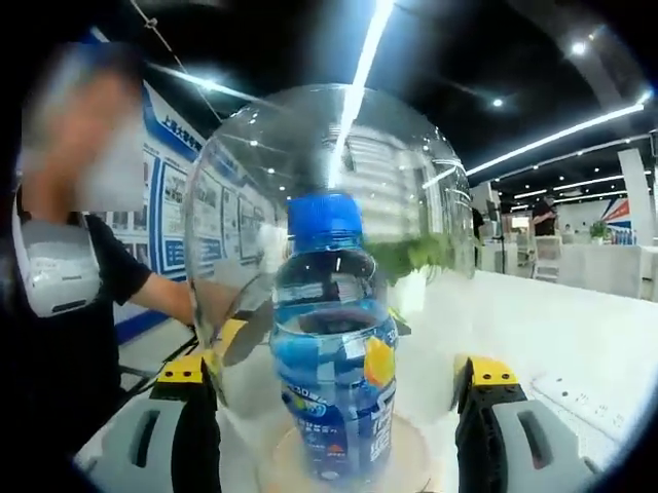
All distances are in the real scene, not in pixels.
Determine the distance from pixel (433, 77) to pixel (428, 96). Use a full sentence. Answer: The segment joining pixel (433, 77) and pixel (428, 96) has a length of 0.36 m.
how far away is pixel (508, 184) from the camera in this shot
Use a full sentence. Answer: Looking through the camera, pixel (508, 184) is about 3.76 m away.
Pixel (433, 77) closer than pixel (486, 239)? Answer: Yes
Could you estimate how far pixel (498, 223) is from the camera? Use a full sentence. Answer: The image puts pixel (498, 223) at a depth of 3.02 m.
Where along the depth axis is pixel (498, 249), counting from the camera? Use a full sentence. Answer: Seen from the camera, pixel (498, 249) lies at a depth of 3.06 m.
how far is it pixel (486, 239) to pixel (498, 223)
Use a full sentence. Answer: The distance from pixel (486, 239) to pixel (498, 223) is 0.37 m.
